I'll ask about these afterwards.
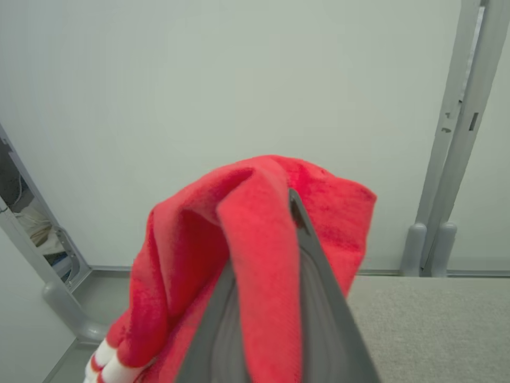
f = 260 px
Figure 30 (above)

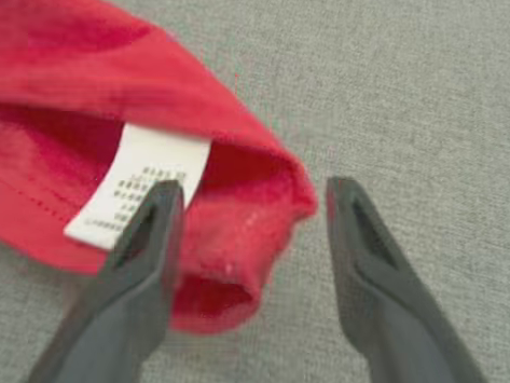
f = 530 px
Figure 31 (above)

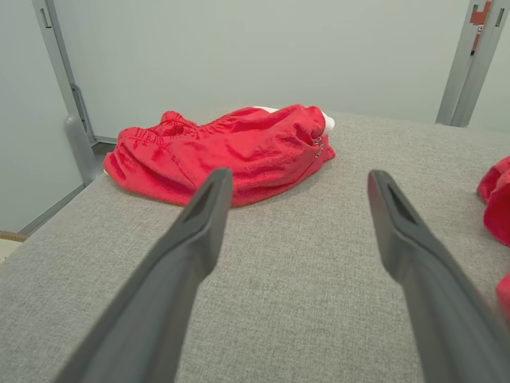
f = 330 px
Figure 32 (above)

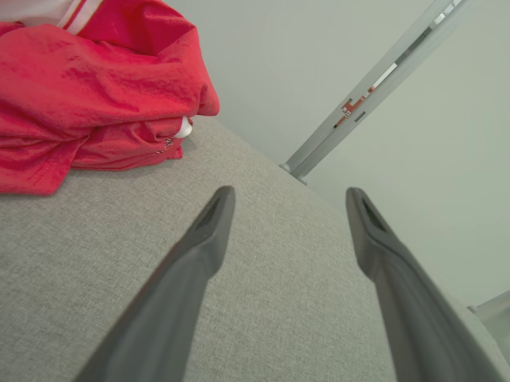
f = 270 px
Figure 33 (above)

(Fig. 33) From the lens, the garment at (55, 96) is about 19.4 centimeters away.
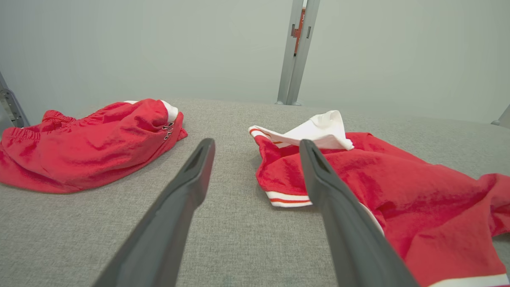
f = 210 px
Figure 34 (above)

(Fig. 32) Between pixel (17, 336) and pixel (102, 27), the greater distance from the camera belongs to pixel (102, 27).
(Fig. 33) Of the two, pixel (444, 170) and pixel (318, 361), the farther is pixel (444, 170).
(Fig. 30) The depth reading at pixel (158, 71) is 50.0 centimeters.
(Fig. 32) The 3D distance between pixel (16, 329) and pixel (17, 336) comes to 0.6 centimeters.
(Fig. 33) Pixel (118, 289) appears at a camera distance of 19.5 centimeters.
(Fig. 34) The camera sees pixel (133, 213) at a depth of 19.9 centimeters.
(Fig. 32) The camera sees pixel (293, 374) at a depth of 19.6 centimeters.
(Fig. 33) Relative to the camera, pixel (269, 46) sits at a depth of 63.6 centimeters.
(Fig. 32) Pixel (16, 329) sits 23.1 centimeters from the camera.
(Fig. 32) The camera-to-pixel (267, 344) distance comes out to 20.9 centimeters.
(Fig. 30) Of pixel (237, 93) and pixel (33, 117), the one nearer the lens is pixel (237, 93).
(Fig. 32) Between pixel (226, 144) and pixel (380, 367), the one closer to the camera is pixel (380, 367).
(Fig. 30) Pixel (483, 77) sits 41.0 centimeters from the camera.
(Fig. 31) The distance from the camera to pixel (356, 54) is 22.9 centimeters.
